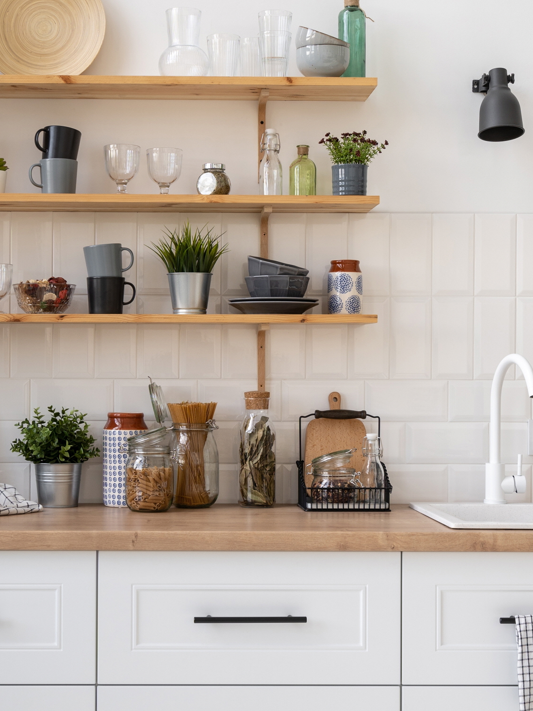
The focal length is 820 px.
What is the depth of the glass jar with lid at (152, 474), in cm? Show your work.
Opposite edges: (149, 430), (149, 511)
Actual size ≈ 20.1 cm
Apparent size = 511 - 430 = 81 px
Distance = focal length × actual size / apparent size = 820 × 20.1 / 81 = 203.5 cm
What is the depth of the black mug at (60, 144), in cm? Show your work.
Opposite edges: (34, 142), (80, 142)
Actual size ≈ 12.1 cm
Apparent size = 80 - 34 = 46 px
Distance = focal length × actual size / apparent size = 820 × 12.1 / 46 = 215.7 cm
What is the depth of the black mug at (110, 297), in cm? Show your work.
Opposite edges: (87, 294), (135, 294)
Actual size ≈ 12.5 cm
Apparent size = 135 - 87 = 48 px
Distance = focal length × actual size / apparent size = 820 × 12.5 / 48 = 213.5 cm
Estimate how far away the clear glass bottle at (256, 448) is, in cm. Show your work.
Opposite edges: (257, 390), (256, 506)
Actual size ≈ 30.6 cm
Apparent size = √((257 - 256)² + (506 - 390)²) = 116 px
Distance = focal length × actual size / apparent size = 820 × 30.6 / 116 = 216.3 cm
